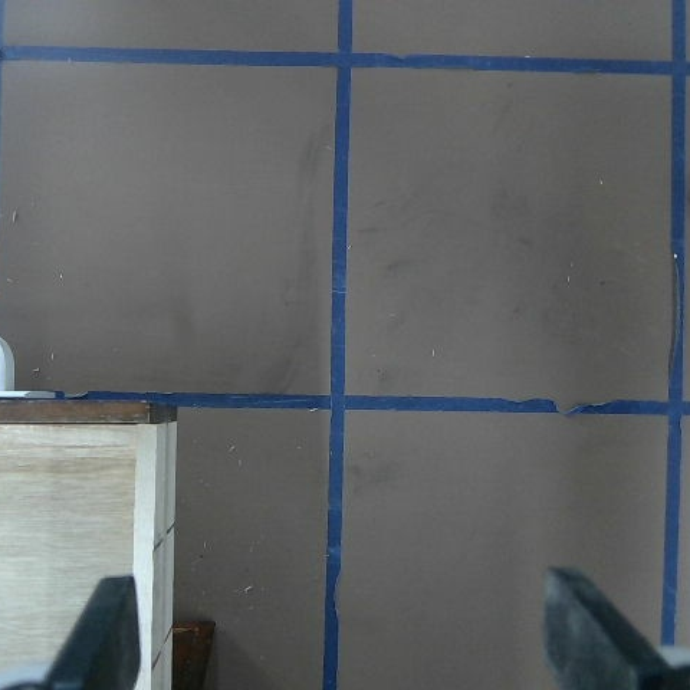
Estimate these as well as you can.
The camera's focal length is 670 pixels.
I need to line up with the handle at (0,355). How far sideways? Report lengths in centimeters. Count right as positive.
-15.0

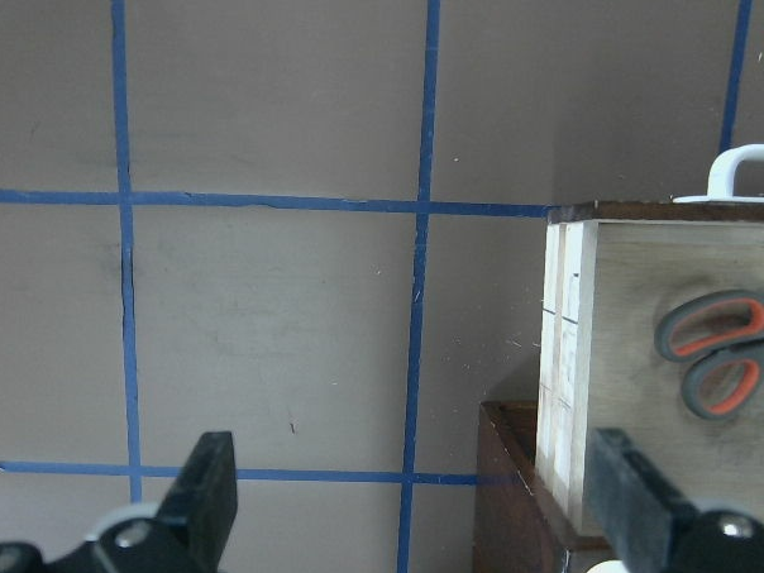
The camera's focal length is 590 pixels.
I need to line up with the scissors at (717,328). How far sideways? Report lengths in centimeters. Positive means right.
+20.6

